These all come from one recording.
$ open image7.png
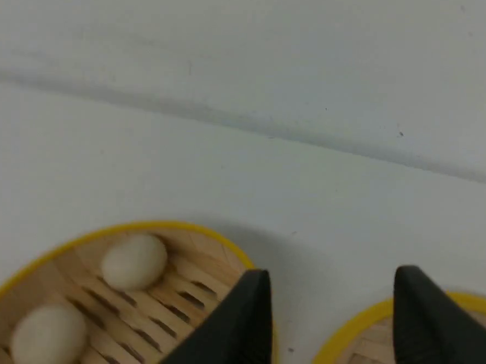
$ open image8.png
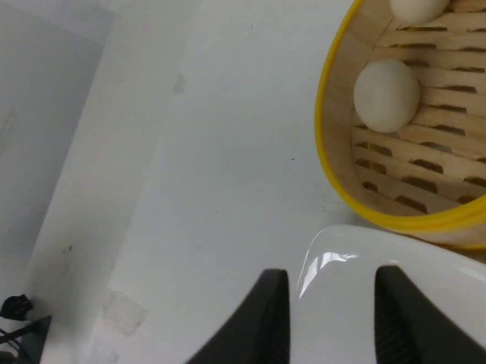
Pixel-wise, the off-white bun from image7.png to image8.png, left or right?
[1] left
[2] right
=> 2
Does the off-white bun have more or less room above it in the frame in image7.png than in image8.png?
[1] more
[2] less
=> 1
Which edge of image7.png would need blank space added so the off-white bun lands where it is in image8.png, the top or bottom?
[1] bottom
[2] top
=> 1
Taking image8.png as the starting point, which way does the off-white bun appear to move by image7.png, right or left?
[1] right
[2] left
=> 2
